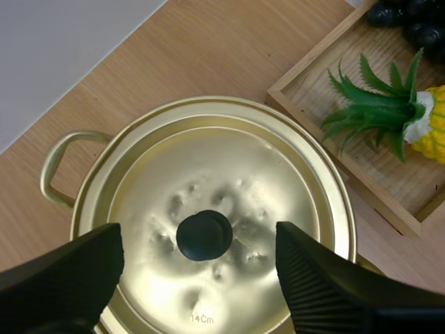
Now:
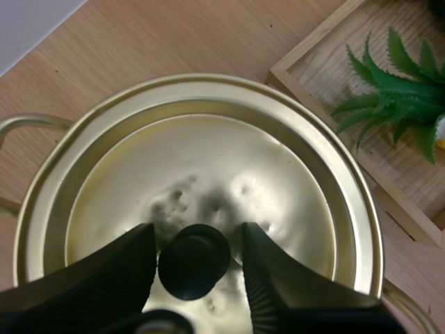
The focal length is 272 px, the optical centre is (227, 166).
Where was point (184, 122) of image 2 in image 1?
[196, 134]
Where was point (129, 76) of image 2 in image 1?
[153, 101]
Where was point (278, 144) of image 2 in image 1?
[270, 148]
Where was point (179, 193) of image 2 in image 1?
[193, 186]
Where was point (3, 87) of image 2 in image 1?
[55, 113]
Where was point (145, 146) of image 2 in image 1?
[166, 153]
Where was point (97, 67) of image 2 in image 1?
[128, 95]
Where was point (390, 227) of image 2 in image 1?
[379, 223]
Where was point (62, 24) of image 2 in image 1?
[101, 62]
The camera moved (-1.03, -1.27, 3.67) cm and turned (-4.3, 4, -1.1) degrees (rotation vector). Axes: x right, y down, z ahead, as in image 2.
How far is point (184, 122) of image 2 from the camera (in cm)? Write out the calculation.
Match in image 1: (196, 134)
Lens distortion: small
With the camera's turn undone = (196, 134) rotated by (4.3, -4, 1.1) degrees = (177, 112)
Disparity in y = 112 - 122 = -10 px
Pixels from centre = 112 - 166 = -54 px
Depth = (focal length · move down - pixels from centre · move ahead) / disparity = (272 · (-1.27) - (-54) · 3.67) / (-10) = (-345.44 - (-198.18)) / (-10) = -147.26 / (-10) = 14.7 cm
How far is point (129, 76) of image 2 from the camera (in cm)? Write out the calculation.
Match in image 1: (153, 101)
Lens distortion: small
With the camera's turn undone = (153, 101) rotated by (4.3, -4, 1.1) degrees = (132, 76)
Disparity in x = 132 - 129 = 3 px, too small to triangulate
Estimated depth ≈ 20.9 cm
